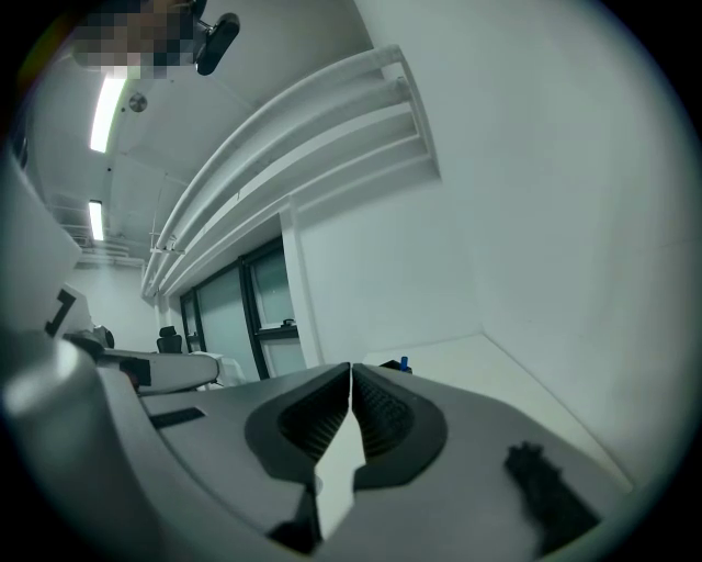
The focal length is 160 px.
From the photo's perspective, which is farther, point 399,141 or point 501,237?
point 399,141

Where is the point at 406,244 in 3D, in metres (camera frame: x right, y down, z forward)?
(0.268, -0.175, 0.794)

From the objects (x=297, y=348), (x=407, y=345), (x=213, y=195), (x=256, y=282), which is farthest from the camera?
(x=256, y=282)

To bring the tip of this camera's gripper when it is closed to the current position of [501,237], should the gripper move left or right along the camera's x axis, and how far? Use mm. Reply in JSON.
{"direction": "right", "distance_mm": 459}

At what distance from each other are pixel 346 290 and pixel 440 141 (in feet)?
2.829

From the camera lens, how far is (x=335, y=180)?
3.163 ft

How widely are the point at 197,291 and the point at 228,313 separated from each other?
3.948ft

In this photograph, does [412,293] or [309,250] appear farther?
[309,250]

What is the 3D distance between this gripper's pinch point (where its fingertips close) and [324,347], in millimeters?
934

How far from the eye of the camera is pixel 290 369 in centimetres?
144.3

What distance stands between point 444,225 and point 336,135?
81.3cm

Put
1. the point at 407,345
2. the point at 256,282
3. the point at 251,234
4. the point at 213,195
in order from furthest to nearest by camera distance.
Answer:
the point at 256,282 > the point at 251,234 > the point at 213,195 > the point at 407,345

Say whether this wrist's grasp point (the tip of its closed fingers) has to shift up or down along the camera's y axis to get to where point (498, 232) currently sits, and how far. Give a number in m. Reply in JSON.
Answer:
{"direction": "up", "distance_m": 0.198}

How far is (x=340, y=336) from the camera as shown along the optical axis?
0.913 m

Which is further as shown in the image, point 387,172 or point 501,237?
point 387,172

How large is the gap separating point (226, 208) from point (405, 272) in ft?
4.992

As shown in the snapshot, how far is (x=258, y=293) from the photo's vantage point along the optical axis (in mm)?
1613

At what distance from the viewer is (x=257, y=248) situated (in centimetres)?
153.7

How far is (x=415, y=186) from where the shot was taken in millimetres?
781

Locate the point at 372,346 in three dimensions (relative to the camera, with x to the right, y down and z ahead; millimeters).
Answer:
(105, 356, 841)

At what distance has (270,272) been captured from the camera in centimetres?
155.2

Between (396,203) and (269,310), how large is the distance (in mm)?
1483

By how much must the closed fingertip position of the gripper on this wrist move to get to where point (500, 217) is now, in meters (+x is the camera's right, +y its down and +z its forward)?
(0.438, -0.232, 0.264)

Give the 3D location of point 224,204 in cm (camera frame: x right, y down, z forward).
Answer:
(-102.3, -59.5, 106.0)

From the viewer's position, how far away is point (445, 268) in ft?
2.363

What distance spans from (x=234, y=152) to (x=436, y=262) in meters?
1.239

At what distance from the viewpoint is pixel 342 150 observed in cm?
91.4
